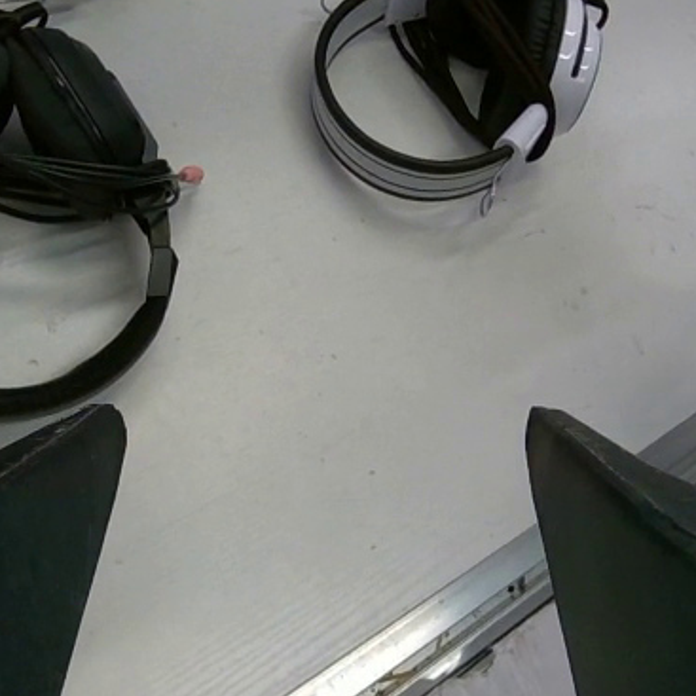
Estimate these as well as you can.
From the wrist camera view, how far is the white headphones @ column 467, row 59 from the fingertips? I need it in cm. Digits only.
41.9

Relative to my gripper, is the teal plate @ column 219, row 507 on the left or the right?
teal plate not visible

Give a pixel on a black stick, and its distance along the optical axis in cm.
not in this picture

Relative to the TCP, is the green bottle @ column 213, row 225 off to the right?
no green bottle in this image

